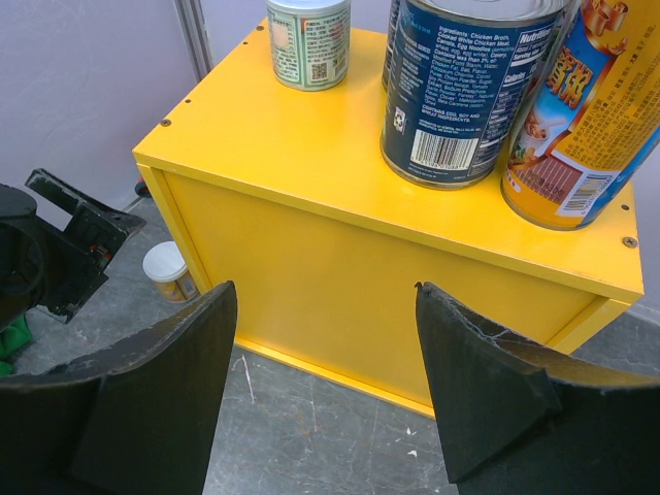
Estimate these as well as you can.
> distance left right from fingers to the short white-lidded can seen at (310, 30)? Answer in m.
Lining my fingers up with the short white-lidded can seen at (310, 30) takes a sideways move of 0.011 m left.
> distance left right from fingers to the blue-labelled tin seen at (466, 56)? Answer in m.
Lining my fingers up with the blue-labelled tin seen at (466, 56) takes a sideways move of 0.070 m right.
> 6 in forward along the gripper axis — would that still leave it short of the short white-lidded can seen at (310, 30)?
yes
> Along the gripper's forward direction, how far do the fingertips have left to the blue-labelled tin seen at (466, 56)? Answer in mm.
Only counting the approach direction, the blue-labelled tin seen at (466, 56) is forward of the fingertip plane by 117 mm.
